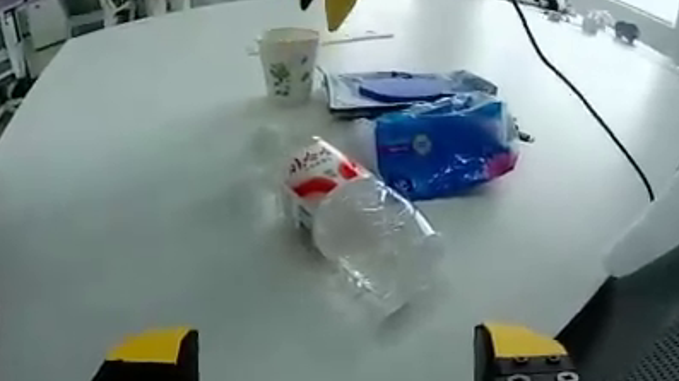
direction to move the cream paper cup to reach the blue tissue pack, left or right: right
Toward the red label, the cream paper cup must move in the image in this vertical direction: down.
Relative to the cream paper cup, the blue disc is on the right in the image.
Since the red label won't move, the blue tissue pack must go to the left in the image to meet it.
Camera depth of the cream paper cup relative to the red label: farther.
